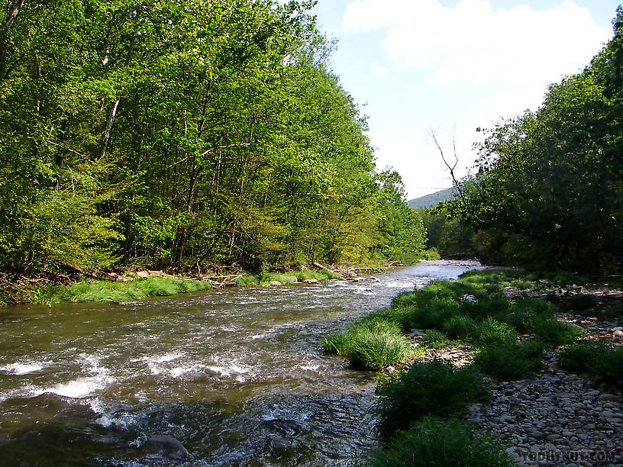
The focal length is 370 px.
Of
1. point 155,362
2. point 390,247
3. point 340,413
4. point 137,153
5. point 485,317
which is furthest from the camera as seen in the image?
point 390,247

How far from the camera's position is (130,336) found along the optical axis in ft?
30.9

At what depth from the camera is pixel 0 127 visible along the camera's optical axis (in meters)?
11.2

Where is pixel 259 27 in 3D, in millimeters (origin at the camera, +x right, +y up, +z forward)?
(-2589, 10375, 18594)

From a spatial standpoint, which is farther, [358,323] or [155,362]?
[358,323]

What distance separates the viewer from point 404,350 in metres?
7.77

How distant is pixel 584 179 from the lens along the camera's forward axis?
12383 millimetres

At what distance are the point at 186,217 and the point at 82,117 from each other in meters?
6.55

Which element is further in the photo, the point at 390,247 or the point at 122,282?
the point at 390,247

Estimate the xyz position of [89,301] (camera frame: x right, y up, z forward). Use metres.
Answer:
(-8.12, -2.47, 13.55)

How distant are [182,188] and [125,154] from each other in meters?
5.28

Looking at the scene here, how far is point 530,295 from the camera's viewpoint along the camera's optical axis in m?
15.9

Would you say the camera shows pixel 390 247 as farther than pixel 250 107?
Yes

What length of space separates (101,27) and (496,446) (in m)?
19.1

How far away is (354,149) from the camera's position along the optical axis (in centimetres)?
3284

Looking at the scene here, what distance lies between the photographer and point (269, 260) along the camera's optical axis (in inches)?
1059

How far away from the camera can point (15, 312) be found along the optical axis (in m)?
11.2

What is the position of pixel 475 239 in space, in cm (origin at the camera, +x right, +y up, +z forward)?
(2588, -91, 5850)

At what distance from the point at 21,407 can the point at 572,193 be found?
1548cm

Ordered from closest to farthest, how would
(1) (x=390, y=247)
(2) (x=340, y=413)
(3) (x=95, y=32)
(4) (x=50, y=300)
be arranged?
(2) (x=340, y=413), (4) (x=50, y=300), (3) (x=95, y=32), (1) (x=390, y=247)

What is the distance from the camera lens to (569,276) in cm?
1908

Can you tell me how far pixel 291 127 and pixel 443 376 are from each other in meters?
20.5

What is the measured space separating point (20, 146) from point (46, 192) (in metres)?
1.55
